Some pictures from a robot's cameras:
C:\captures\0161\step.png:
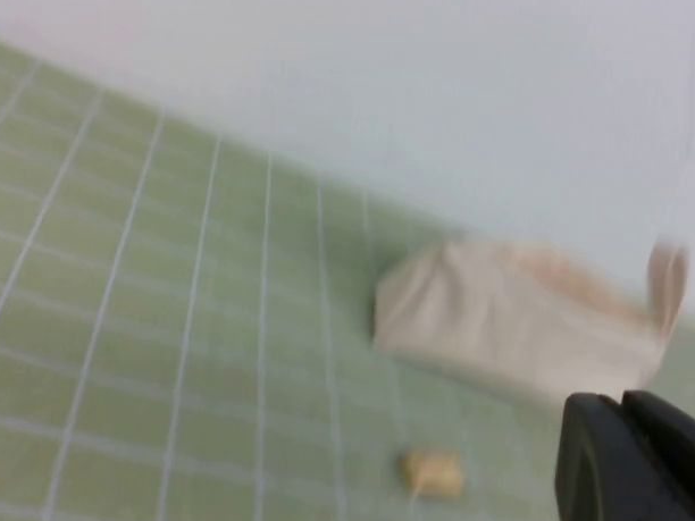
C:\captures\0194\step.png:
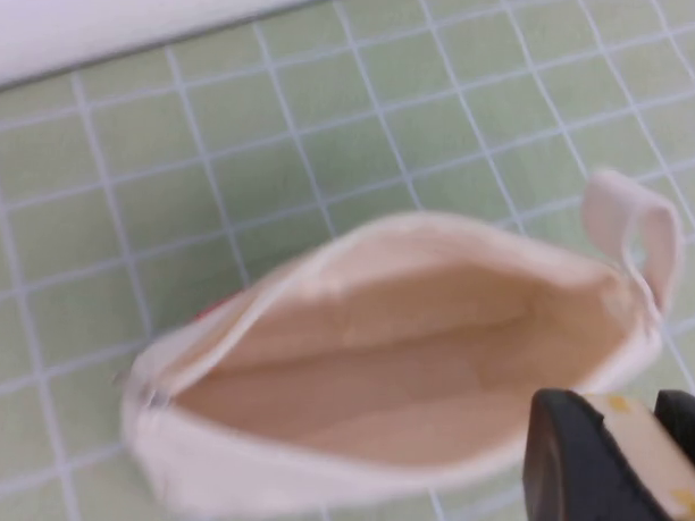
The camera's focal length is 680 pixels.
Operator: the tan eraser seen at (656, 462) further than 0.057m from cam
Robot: yes
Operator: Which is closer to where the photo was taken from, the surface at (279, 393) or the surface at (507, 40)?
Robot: the surface at (279, 393)
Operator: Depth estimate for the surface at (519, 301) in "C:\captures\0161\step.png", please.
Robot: about 0.44m
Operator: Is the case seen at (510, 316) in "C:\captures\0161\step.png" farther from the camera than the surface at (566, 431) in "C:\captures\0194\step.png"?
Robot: yes
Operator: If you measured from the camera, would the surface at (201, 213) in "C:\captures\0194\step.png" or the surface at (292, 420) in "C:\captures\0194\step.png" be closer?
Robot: the surface at (292, 420) in "C:\captures\0194\step.png"
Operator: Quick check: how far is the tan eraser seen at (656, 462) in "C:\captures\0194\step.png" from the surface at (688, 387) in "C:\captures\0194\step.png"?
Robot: about 0.30m
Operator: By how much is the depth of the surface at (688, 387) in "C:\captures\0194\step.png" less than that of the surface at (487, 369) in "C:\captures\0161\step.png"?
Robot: 0.12m
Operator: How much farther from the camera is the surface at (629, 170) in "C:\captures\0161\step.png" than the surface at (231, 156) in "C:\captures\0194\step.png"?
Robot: 0.32m
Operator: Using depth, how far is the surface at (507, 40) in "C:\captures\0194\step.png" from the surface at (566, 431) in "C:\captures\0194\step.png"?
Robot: about 0.36m
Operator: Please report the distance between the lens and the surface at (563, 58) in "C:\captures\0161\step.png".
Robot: about 0.59m
